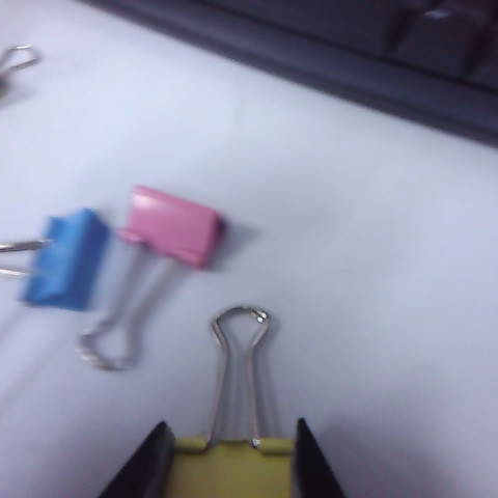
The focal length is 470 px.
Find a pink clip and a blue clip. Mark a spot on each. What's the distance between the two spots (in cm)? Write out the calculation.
Pink clip: at (175, 227), depth ≈ 12.7 cm
Blue clip: at (64, 270), depth ≈ 12.0 cm
Offset across the image ≈ 2.9 cm
Depth offset = 12.7 - 12.0 = 0.7 cm
Straight-line distance = sqrt(offset across the image^2 + depth offset^2) = sqrt(2.9^2 + 0.7^2) = 3.0 cm
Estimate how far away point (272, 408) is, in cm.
11.1
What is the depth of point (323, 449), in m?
0.11
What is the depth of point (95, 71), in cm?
17.2
